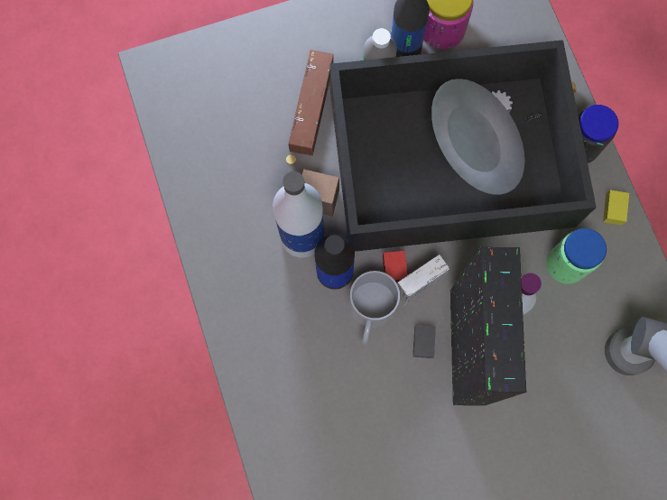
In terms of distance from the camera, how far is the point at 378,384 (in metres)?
1.377

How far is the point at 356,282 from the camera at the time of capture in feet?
4.402

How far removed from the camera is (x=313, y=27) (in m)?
1.536

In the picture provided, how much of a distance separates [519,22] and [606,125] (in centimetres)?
30.1

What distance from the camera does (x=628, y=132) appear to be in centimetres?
223.0

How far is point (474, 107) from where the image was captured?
4.699 feet

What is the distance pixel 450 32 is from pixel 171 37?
1.690 ft

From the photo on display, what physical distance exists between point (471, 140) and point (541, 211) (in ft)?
0.584

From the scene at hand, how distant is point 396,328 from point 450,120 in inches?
14.30

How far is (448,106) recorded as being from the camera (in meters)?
1.386

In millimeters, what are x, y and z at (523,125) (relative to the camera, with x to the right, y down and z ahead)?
(345, -226, 1484)

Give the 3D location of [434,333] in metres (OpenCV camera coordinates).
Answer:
(0.169, 0.140, 1.373)

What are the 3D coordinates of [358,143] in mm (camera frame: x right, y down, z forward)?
(46, -192, 1477)

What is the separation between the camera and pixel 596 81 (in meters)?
2.266

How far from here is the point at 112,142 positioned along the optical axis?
2230 millimetres

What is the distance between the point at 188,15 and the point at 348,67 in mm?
1090

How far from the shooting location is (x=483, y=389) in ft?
3.547

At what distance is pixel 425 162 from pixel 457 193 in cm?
8.0
